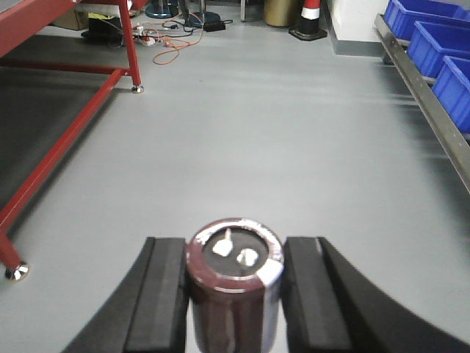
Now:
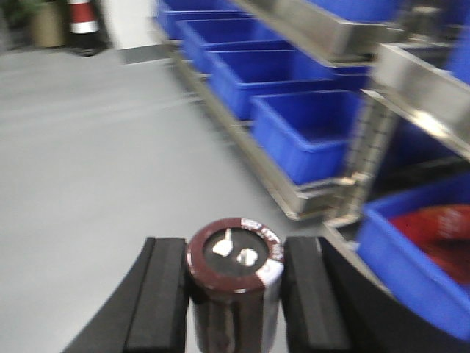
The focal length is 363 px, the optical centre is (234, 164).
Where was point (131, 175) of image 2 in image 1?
[180, 141]
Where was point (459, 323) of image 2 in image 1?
out of view
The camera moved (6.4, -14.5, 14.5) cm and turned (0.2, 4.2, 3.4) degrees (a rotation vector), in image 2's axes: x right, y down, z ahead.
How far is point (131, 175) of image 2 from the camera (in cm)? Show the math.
Same point in image 1: (180, 141)
Lens distortion: small
Corrected for the turn = (180, 141) rotated by (-0.2, -4.2, -3.4) degrees = (151, 146)
Disparity in y = 146 - 175 = -29 px
Pixels from centre = 146 - 164 = -18 px
Depth = (focal length · move down - pixels from centre · move ahead) / disparity = (363 · (-14.5) - (-18) · 14.5) / (-29) = (-5263.5 - (-261)) / (-29) = -5002.5 / (-29) = 172.5 cm
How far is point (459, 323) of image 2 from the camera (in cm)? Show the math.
Same point in image 1: out of view, so can't triangulate
Depth ≈ 78.9 cm
